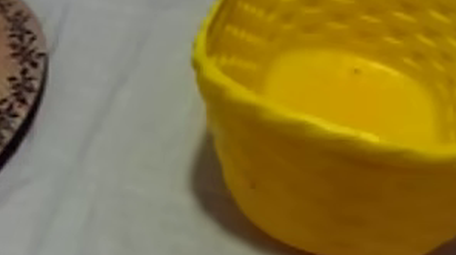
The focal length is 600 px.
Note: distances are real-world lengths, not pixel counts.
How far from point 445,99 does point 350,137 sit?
0.662 ft

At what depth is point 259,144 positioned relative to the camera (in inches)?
10.57

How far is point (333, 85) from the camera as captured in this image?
1.400ft

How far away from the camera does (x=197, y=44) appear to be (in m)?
0.277

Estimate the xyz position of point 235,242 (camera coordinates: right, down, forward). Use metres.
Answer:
(0.003, 0.062, 0.322)

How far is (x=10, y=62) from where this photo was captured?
15.69 inches

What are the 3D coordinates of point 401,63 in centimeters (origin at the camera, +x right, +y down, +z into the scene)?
(13.0, -5.0, 44.0)

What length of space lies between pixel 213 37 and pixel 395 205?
0.123 metres

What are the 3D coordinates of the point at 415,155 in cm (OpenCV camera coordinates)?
(7.6, 1.1, 23.7)

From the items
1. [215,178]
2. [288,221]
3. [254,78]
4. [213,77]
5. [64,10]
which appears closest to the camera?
[213,77]

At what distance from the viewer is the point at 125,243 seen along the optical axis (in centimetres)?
31.4

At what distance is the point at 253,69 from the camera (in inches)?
15.71

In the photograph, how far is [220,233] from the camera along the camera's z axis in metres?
0.325

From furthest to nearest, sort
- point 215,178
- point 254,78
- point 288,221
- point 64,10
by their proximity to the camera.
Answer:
1. point 64,10
2. point 254,78
3. point 215,178
4. point 288,221

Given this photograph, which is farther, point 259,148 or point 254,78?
point 254,78

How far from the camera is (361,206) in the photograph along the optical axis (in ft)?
0.889

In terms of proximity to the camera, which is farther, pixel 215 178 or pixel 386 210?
pixel 215 178

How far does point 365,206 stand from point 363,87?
0.175m

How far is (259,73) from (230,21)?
0.072m

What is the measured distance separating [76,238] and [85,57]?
0.159m

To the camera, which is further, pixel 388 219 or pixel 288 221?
pixel 288 221

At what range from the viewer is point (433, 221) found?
0.910 feet
